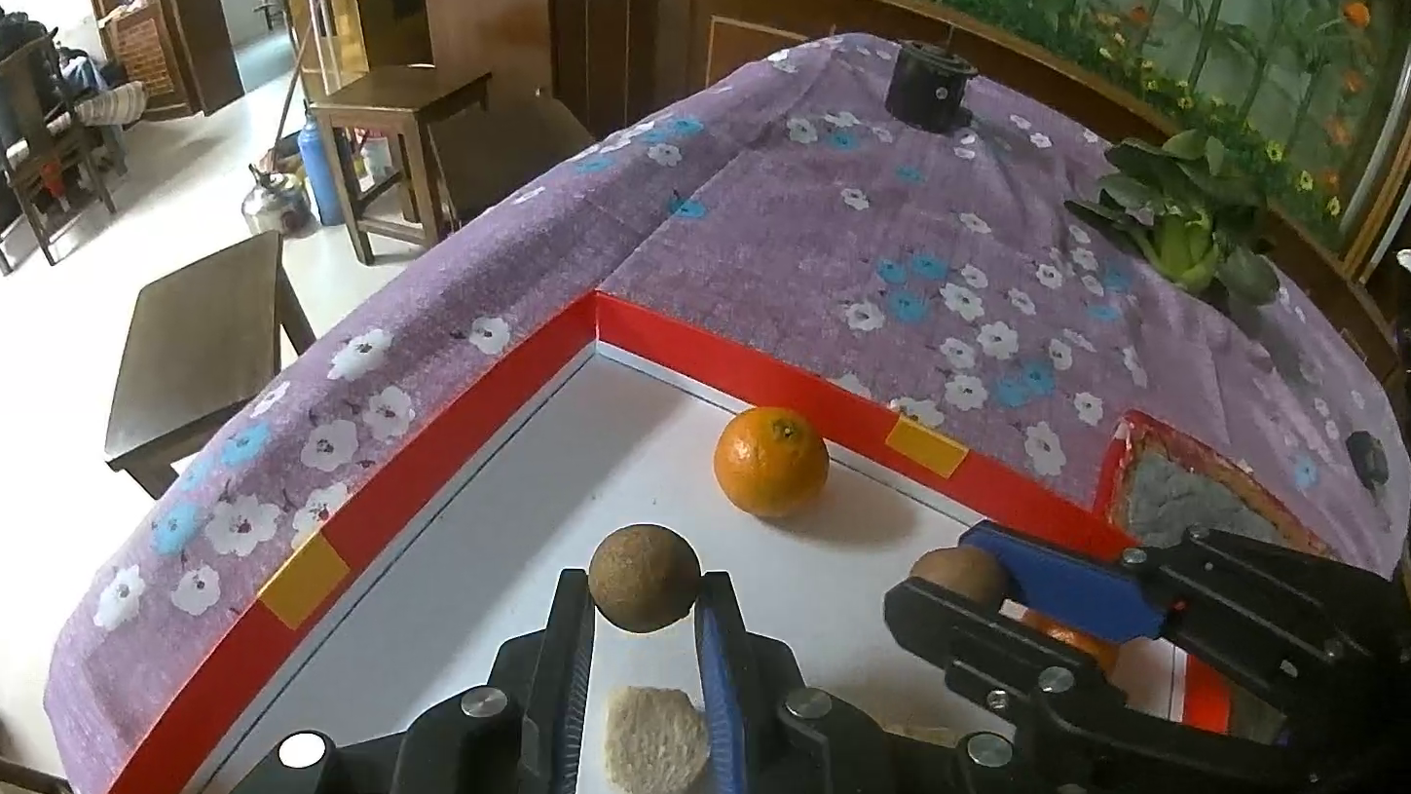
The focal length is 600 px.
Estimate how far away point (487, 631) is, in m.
0.153
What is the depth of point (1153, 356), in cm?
25.1
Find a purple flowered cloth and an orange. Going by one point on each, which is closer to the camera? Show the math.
Purple flowered cloth: pixel (927, 272), depth ≈ 26.9 cm
Orange: pixel (770, 457), depth ≈ 16.4 cm
Depths: 16.4 < 26.9
Answer: orange
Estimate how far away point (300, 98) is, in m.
1.691
